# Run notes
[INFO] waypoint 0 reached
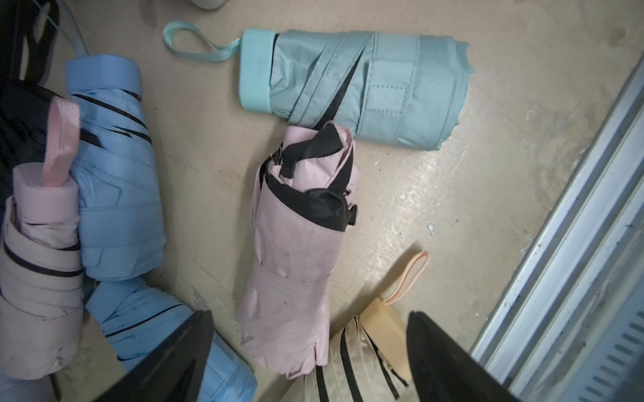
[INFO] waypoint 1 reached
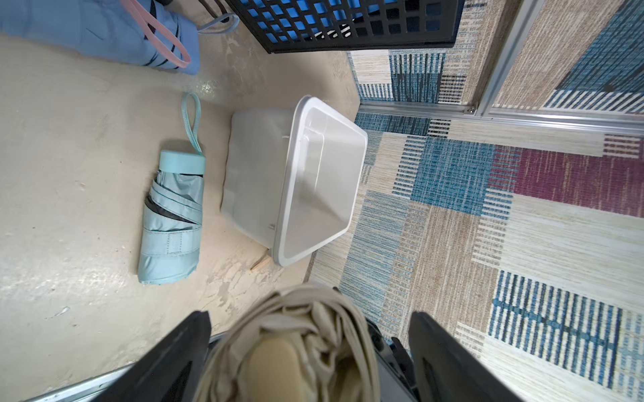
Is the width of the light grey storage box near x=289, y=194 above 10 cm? Yes
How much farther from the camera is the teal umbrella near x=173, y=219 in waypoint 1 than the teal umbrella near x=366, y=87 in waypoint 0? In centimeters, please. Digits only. 12.4
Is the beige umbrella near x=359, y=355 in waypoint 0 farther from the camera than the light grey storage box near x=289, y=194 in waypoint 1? No
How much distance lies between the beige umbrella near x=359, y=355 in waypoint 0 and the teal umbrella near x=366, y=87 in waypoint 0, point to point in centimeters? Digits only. 18.9
